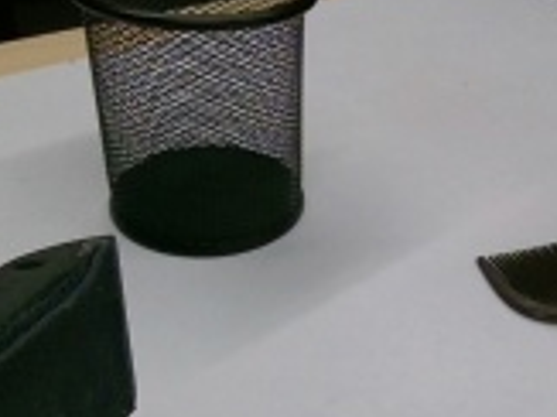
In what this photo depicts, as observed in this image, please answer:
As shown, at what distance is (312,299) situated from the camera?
0.947 feet

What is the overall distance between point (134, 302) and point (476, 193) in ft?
0.551

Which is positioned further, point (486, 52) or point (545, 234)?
point (486, 52)

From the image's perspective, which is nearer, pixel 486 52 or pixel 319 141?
pixel 319 141

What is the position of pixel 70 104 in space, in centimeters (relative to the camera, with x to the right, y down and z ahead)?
(-10.7, -5.4, 42.7)

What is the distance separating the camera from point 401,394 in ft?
0.803

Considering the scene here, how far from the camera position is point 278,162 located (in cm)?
30.4

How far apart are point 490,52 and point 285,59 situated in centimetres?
27.4

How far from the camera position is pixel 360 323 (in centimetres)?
27.6

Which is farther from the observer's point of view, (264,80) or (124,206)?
(124,206)

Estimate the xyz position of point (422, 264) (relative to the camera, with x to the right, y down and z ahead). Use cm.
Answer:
(6.0, 2.3, 30.6)

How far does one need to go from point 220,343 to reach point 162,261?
0.055 metres

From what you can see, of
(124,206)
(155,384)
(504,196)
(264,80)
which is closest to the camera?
(155,384)

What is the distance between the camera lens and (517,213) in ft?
1.111

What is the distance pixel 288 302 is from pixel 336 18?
32.2 centimetres

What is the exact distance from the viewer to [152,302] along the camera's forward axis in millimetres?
289

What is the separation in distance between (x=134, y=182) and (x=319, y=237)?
0.078 m

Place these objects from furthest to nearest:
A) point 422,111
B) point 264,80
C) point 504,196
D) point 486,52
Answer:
point 486,52
point 422,111
point 504,196
point 264,80

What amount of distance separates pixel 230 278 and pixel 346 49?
253 millimetres

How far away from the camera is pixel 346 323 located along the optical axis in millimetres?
277

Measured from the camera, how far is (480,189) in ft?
1.170

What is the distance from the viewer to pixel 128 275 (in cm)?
30.3

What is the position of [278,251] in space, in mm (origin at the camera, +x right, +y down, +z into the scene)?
(1, 18, 316)
